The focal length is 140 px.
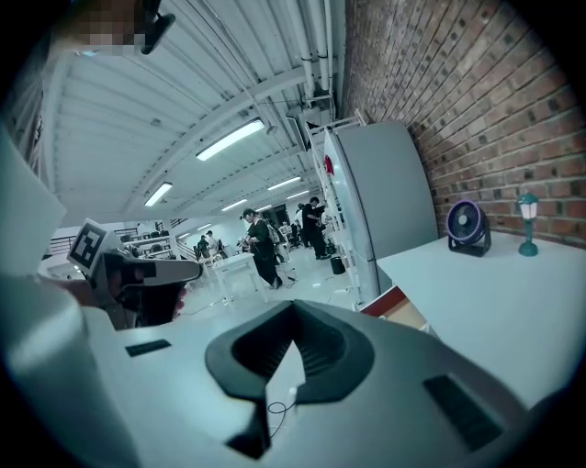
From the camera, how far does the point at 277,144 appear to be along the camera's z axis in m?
2.776

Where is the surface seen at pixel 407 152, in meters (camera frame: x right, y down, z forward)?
(0.702, -0.497, 0.640)

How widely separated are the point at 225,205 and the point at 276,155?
203.8 centimetres

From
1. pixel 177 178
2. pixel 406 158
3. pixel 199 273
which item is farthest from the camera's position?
pixel 177 178

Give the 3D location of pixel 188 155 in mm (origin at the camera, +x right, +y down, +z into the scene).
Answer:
(-1923, -1453, 2010)

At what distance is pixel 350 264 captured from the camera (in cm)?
130.6

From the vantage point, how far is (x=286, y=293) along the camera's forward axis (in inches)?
83.30

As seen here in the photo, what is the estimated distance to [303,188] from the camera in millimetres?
3915

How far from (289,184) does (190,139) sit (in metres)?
2.777

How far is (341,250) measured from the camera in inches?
87.63

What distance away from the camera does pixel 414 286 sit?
326mm

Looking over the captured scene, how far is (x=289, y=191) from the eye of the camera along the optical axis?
155.95 inches

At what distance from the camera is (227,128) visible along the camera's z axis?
72.05 inches

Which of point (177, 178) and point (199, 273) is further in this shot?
point (177, 178)

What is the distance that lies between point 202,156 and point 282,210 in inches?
102.09

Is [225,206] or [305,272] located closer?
[305,272]

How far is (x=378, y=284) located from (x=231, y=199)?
4.085 meters

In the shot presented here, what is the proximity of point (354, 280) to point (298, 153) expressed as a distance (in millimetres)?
3136

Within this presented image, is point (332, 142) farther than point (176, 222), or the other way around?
point (176, 222)

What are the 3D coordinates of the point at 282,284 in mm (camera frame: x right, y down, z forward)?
(-192, 933, 2455)

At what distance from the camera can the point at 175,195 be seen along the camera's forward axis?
10.205 ft

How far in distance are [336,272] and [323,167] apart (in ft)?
5.461

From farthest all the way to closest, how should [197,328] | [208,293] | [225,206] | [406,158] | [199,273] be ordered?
[225,206] → [208,293] → [197,328] → [406,158] → [199,273]
